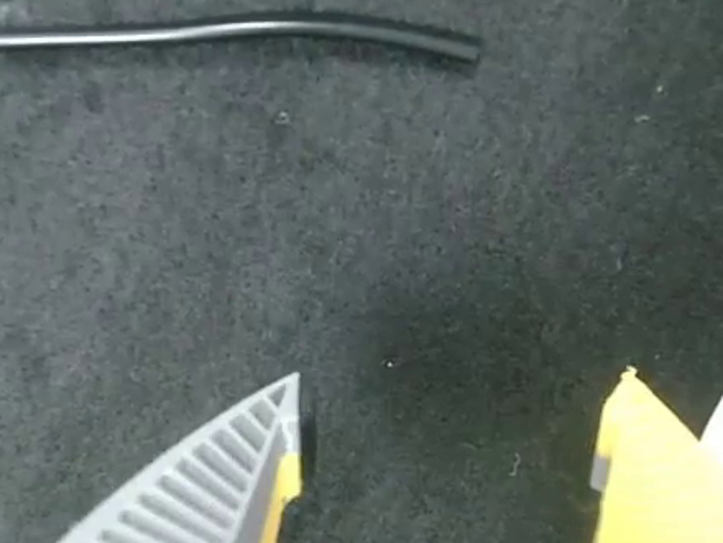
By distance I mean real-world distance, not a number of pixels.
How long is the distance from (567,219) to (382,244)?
37 millimetres

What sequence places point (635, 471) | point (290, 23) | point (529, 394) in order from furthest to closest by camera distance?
point (529, 394) > point (290, 23) > point (635, 471)

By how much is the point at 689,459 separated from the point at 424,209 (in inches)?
2.58

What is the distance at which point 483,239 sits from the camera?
0.148 m

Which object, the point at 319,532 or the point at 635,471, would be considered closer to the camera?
the point at 635,471

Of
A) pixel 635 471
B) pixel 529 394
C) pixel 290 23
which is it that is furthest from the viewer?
pixel 529 394

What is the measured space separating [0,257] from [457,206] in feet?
0.291

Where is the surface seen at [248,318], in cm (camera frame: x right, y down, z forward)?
(-2.2, 0.9, 14.8)

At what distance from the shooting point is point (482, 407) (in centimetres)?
15.4

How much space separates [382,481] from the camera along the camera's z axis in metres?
0.155

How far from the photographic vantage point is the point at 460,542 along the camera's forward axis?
159mm

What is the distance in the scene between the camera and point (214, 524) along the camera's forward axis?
0.094 m

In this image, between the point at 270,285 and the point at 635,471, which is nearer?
the point at 635,471

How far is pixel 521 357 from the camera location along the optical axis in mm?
153

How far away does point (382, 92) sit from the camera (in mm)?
142

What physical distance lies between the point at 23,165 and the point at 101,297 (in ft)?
0.093

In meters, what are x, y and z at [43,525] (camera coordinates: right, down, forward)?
(-0.065, 0.052, 0.152)

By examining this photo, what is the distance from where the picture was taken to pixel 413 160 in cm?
14.5

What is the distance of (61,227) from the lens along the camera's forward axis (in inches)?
5.62

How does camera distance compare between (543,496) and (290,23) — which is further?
(543,496)

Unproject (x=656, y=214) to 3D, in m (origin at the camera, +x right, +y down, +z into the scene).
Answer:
(0.058, -0.011, 0.150)

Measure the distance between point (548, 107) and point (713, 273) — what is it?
0.048 m
